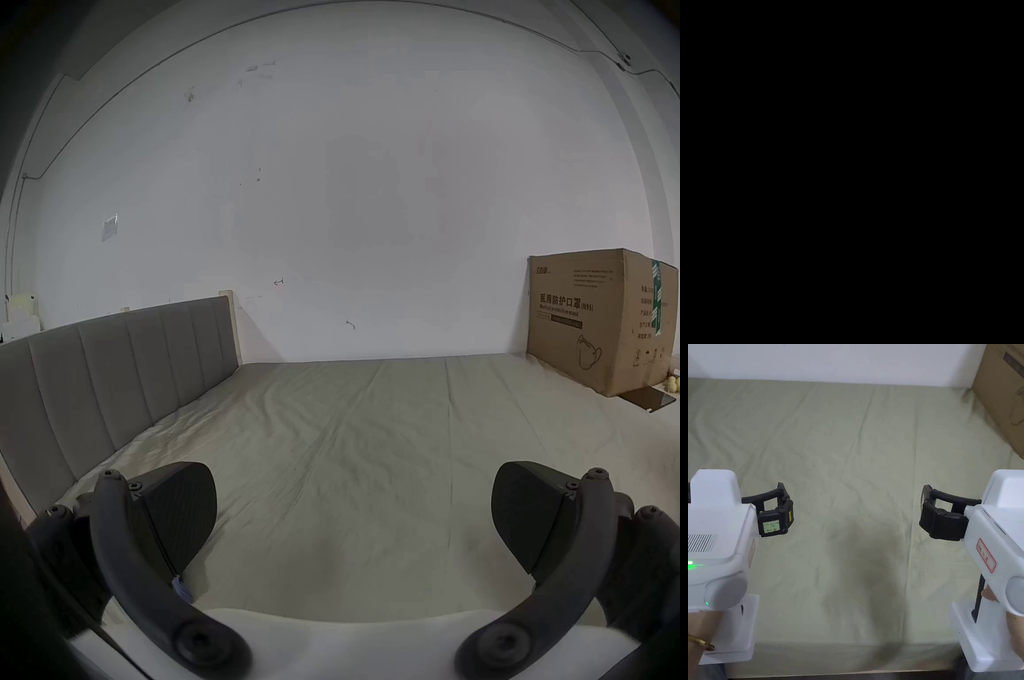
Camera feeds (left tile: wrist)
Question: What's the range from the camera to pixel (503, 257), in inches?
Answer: About 39.4 inches.

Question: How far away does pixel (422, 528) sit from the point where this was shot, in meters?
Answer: About 0.293 meters.

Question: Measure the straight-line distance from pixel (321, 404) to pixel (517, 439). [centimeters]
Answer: About 54.7 centimeters.

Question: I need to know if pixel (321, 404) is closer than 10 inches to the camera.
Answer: Nope.

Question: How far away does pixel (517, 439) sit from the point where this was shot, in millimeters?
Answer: About 447 millimeters.

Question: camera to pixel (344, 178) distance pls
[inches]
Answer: About 40.1 inches.

